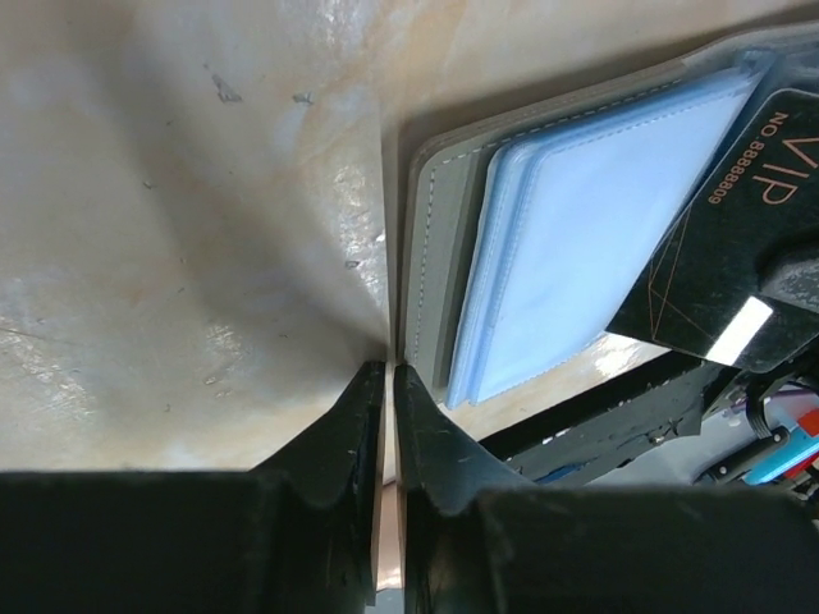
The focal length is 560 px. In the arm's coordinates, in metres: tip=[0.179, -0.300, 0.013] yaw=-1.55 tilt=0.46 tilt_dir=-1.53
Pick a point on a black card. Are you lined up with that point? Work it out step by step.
Black card: at (815, 173)
Where the gripper would land: (380, 370)
Gap right in the image ≈ 0.096 m
Gap up in the image ≈ 0.051 m
Image right, in the arm's axes = (cos(yaw), sin(yaw)) = (cos(-1.55), sin(-1.55)) = (0.021, -1.000)
Image up, in the arm's axes = (-sin(yaw), cos(yaw)) = (1.000, 0.021)
Move = gap right × image right + gap up × image up = 0.096 × (0.021, -1.000) + 0.051 × (1.000, 0.021) = (0.053, -0.095) m
Target = tip + move = (0.179, -0.300) + (0.053, -0.095) = (0.232, -0.395) m
Distance to move = √(0.053² + (-0.095)²) = 0.109 m
Lined up (within 0.02 m)? 0.109 ≥ 0.02, so no
